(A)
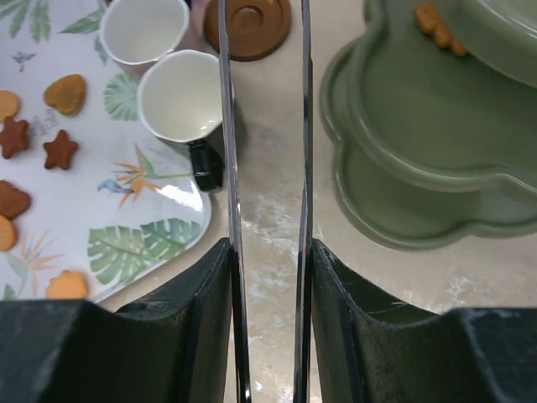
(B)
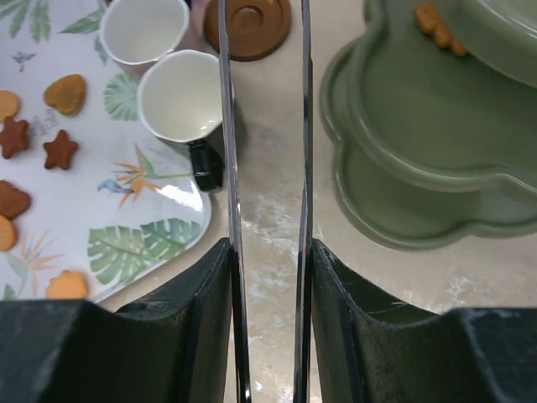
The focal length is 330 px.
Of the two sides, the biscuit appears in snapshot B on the left.
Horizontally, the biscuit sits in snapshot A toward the left.
